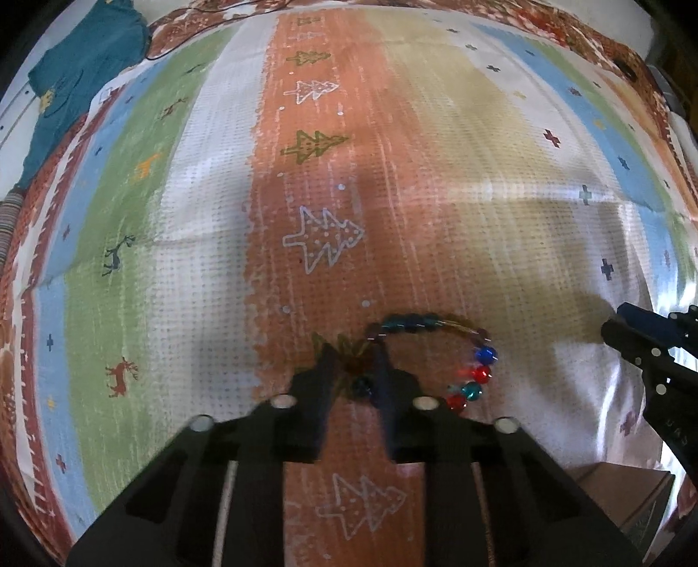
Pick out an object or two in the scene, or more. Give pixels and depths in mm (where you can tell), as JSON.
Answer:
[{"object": "beaded bracelet", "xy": [473, 370]}, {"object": "teal garment", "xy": [83, 74]}, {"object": "striped patterned cloth", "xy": [218, 218], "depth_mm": 136}, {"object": "thin black cable", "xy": [193, 34]}]

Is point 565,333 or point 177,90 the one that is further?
point 177,90

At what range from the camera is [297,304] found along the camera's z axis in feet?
0.407

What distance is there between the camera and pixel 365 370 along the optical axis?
11.6 cm

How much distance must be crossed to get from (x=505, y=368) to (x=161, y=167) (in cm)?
26.1

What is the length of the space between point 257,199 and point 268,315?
2.66 inches

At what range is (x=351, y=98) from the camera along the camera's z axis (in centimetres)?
16.4

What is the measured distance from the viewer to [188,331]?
0.387ft

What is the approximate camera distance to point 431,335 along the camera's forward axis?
121 mm

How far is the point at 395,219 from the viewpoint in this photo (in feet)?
0.447

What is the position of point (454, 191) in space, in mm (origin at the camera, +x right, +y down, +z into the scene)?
(58, -55, 139)

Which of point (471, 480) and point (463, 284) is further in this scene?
point (463, 284)

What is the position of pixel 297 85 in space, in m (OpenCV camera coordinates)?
(-0.046, -0.166, 0.170)

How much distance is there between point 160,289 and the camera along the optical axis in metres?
0.123

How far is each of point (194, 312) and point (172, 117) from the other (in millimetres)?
198

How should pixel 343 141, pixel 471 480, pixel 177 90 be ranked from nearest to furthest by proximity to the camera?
pixel 471 480 → pixel 343 141 → pixel 177 90

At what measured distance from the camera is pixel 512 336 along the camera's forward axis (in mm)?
119

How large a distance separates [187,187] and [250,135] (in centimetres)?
5.6
